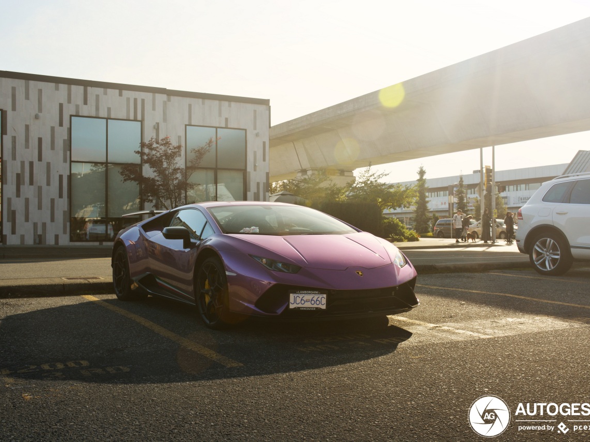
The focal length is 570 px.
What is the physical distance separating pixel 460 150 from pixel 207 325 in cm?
2239

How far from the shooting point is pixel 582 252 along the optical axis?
903 centimetres

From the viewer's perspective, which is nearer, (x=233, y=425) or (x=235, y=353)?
(x=233, y=425)

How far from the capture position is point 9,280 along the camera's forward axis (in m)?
7.59

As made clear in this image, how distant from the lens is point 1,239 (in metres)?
22.1

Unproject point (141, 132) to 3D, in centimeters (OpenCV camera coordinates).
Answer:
(-650, -377, 2435)

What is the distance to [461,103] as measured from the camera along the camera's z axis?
861 inches

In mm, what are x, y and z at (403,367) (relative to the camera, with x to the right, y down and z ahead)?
(695, 938, 3665)

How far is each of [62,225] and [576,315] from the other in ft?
69.4

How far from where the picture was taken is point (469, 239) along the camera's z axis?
39316 millimetres

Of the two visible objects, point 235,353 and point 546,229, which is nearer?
point 235,353

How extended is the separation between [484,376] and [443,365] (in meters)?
0.33

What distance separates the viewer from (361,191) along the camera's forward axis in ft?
111

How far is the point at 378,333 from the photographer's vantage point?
4.81 meters

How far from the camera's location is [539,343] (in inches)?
169

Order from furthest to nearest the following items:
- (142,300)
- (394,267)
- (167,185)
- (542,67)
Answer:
(167,185)
(542,67)
(142,300)
(394,267)

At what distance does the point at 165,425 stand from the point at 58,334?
258cm

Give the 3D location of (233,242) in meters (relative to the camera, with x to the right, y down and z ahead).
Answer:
(-0.53, 0.18, 4.98)

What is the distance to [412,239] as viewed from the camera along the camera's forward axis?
101 feet

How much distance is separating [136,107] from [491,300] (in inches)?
813

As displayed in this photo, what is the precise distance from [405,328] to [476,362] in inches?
50.7

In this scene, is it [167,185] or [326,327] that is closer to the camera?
[326,327]

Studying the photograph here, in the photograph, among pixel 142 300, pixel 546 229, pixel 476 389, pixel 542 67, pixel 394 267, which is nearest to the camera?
pixel 476 389
